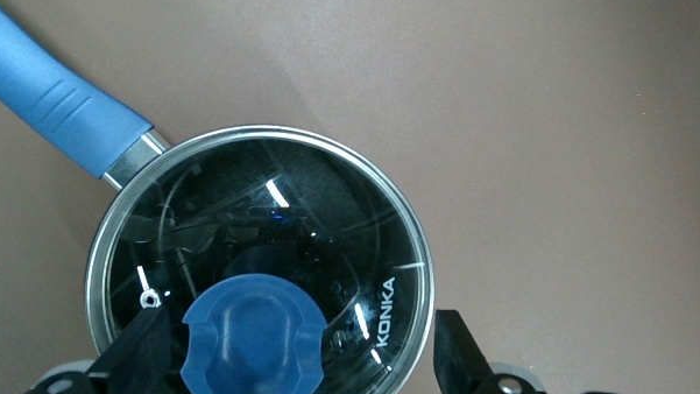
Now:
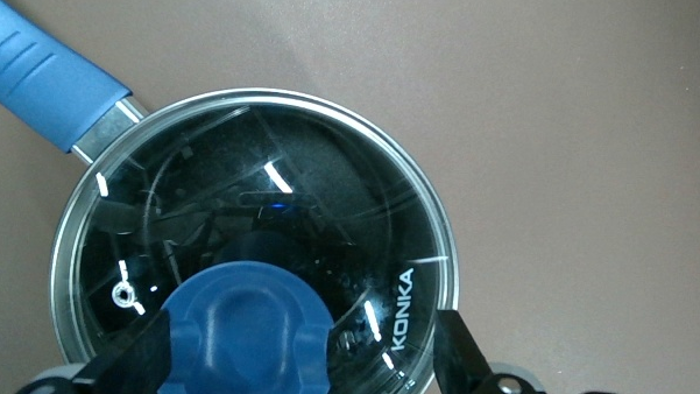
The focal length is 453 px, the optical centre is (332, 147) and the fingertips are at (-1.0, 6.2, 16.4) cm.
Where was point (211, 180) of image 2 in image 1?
[220, 195]
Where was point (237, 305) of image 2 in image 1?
[247, 309]
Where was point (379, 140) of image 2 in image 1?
[367, 169]
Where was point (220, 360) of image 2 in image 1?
[233, 354]
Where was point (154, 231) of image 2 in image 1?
[169, 240]
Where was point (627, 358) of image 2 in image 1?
[592, 353]
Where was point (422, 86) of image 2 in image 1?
[406, 112]
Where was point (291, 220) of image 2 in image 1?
[290, 231]
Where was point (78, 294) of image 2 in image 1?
[109, 299]
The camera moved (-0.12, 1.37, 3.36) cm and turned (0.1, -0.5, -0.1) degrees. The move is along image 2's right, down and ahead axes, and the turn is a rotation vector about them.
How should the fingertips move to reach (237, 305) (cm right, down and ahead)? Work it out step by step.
In image 1: (247, 309)
Lens distortion: small
Without the rotation = (247, 309) rotated by (-0.1, 0.5, 0.1) degrees = (251, 309)
Parallax in x = 251 - 237 = 14 px
Pixels from centre = 251 - 332 = -81 px
Depth = (focal length × move right - pixels from centre × move ahead) / parallax = (453 × (-0.12) - (-81) × 3.36) / 14 = (-54.36 - (-272.16)) / 14 = 217.8 / 14 = 15.6 cm
Right of the camera = (x - centre x) × depth / focal length = (237 - 332) × 15.6 / 453 = -3.3 cm
Down from the camera = (y - centre y) × depth / focal length = (305 - 147) × 15.6 / 453 = 5.4 cm
From the fingertips = (right, down, depth) - fingertips = (-3.3, 5.4, 15.6) - (-1.0, 6.2, 16.4) = (-2.3, -0.8, -0.8) cm
Is that point where the fingertips would close? maybe
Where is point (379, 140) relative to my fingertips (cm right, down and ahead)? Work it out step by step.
In image 1: (367, 169)
Lens distortion: small
Without the rotation = (367, 169) rotated by (-0.1, 0.5, 0.1) degrees = (371, 170)
Parallax in y = 170 - 140 = 30 px
Pixels from centre = 170 - 147 = 23 px
Depth = (focal length × move down - pixels from centre × move ahead) / parallax = (453 × 1.37 - 23 × 3.36) / 30 = (620.61 - 77.28) / 30 = 543.33 / 30 = 18.1 cm
Right of the camera = (x - centre x) × depth / focal length = (379 - 332) × 18.1 / 453 = 1.9 cm
Down from the camera = (y - centre y) × depth / focal length = (140 - 147) × 18.1 / 453 = -0.3 cm
From the fingertips = (right, down, depth) - fingertips = (1.9, -0.3, 18.1) - (-1.0, 6.2, 16.4) = (2.9, -6.5, 1.7) cm
Is that point where the fingertips would close? no
